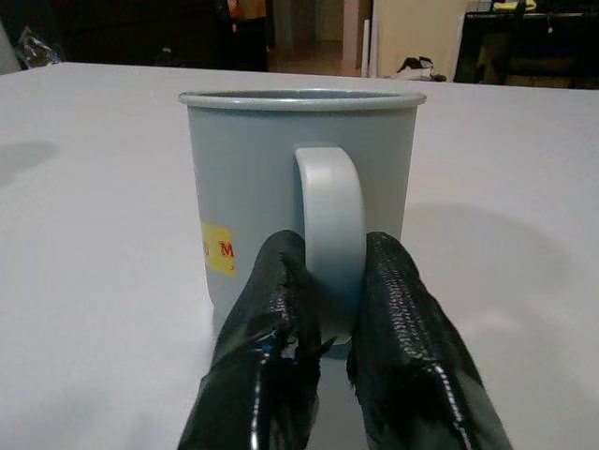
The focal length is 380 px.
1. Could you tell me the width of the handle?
1.2 centimetres.
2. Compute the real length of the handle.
4.5 centimetres.
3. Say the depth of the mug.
8.6 centimetres.
